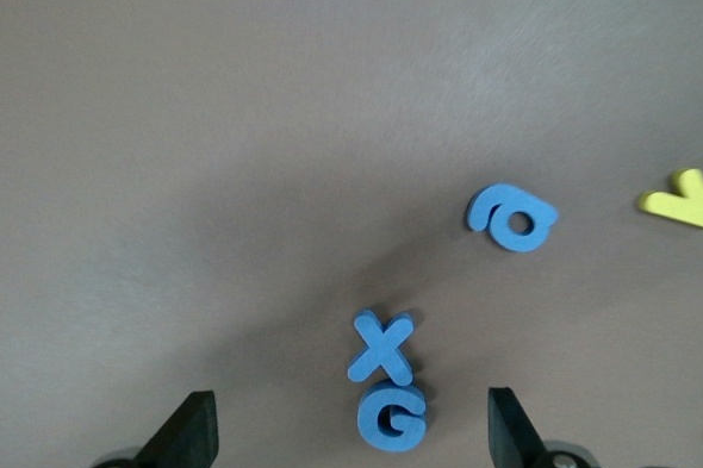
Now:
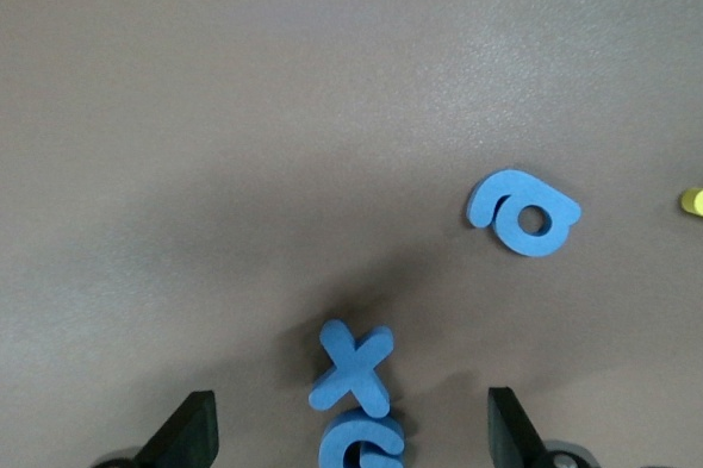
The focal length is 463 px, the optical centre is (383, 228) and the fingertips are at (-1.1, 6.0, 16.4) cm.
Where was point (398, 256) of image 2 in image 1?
[411, 254]
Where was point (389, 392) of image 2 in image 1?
[411, 365]
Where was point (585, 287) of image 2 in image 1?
[565, 273]
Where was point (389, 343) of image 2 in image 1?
[409, 326]
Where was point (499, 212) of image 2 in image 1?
[493, 218]
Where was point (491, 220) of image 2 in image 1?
[486, 225]
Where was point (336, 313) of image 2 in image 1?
[363, 301]
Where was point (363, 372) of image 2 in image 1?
[390, 350]
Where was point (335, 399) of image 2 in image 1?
[368, 373]
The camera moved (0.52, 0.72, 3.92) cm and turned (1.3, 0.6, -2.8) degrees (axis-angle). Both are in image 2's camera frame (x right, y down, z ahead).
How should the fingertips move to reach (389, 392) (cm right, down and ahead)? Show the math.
Same point in image 1: (411, 365)
Lens distortion: small, but the point shifts too little to triangulate reliably
Depth ≈ 16.7 cm
Right of the camera = (x - centre x) × depth / focal length = (389 - 383) × 16.7 / 463 = 0.2 cm
Down from the camera = (y - centre y) × depth / focal length = (392 - 228) × 16.7 / 463 = 5.9 cm
Offset = (right, down, depth) - fingertips = (0.2, 5.9, 16.7) - (-1.1, 6.0, 16.4) = (1.3, -0.1, 0.3) cm
If I closed now, would that point be between the fingertips? yes
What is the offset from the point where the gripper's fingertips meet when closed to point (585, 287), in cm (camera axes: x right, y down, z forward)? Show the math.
Same point in image 1: (565, 273)
Lens distortion: small
Corrected for the turn = (565, 273) rotated by (-1.3, -0.6, 2.8) degrees = (557, 292)
Shift in x = 557 - 585 = -28 px
Pixels from centre = 557 - 383 = 174 px
Depth = (focal length × move right - pixels from centre × move ahead) / shift = (463 × 0.52 - 174 × 3.92) / (-28) = (240.76 - 682.08) / (-28) = -441.32 / (-28) = 15.8 cm
Right of the camera = (x - centre x) × depth / focal length = (585 - 383) × 15.8 / 463 = 6.9 cm
Down from the camera = (y - centre y) × depth / focal length = (287 - 228) × 15.8 / 463 = 2.0 cm
Offset = (right, down, depth) - fingertips = (6.9, 2.0, 15.8) - (-1.1, 6.0, 16.4) = (8.0, -4.0, -0.6) cm
If I closed now, would that point be between the fingertips? no
